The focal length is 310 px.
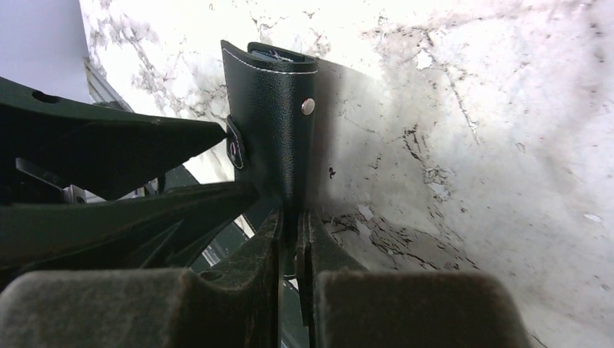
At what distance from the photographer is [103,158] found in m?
0.15

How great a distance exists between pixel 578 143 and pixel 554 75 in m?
0.02

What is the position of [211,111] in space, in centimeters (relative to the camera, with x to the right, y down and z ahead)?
(-7.4, -4.9, 23.6)

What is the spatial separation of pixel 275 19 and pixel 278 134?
0.07m

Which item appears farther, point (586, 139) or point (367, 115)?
point (367, 115)

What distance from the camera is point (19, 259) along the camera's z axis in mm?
88

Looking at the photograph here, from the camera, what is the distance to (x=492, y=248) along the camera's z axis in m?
0.10

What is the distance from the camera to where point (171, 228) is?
0.429ft

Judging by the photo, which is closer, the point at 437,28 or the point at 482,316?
the point at 482,316

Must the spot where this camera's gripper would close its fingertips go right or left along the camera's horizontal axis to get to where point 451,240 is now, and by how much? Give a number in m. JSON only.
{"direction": "right", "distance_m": 0.059}

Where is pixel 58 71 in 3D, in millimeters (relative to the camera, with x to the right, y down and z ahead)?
(-453, -189, 559)

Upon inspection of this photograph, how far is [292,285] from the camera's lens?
0.21m

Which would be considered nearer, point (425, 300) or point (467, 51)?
point (425, 300)

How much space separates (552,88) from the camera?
82 millimetres

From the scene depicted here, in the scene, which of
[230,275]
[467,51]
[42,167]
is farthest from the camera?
[42,167]

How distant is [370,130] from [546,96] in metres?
0.06

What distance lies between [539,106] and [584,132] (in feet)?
0.04

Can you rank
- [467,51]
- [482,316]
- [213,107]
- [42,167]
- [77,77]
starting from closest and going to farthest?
[482,316], [467,51], [42,167], [213,107], [77,77]

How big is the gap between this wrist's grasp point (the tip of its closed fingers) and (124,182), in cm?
9.3

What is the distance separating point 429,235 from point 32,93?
6.76 inches

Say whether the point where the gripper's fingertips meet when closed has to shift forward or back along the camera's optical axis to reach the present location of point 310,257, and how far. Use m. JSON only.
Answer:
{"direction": "back", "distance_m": 0.060}

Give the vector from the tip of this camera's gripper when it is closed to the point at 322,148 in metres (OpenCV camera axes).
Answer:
(0.013, -0.032, 0.005)

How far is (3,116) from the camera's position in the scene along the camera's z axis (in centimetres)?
11.7

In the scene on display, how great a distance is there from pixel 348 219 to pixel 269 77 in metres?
0.07

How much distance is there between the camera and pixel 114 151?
0.489ft

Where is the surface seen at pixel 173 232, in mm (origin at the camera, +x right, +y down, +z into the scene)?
(-57, 24, 132)

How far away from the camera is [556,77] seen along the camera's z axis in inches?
3.19
